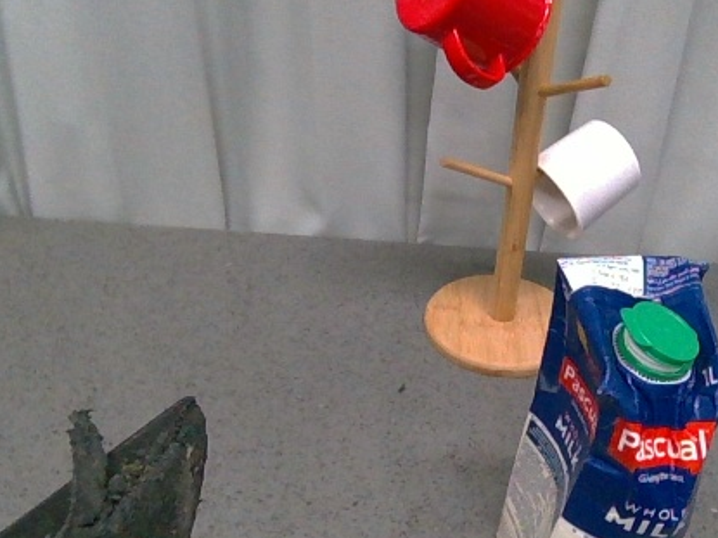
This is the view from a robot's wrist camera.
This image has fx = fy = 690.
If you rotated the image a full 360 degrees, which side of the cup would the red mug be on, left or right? left
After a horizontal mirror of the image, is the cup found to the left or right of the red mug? left
